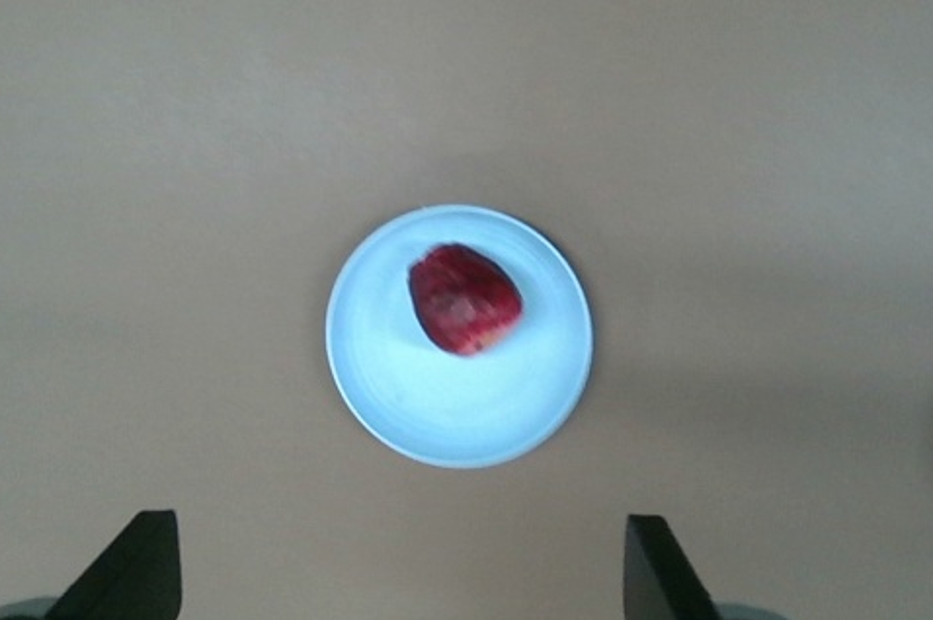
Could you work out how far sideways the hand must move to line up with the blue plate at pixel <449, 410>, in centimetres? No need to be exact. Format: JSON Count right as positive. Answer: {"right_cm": 1}
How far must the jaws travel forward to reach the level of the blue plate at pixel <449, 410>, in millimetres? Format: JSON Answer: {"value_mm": 425}
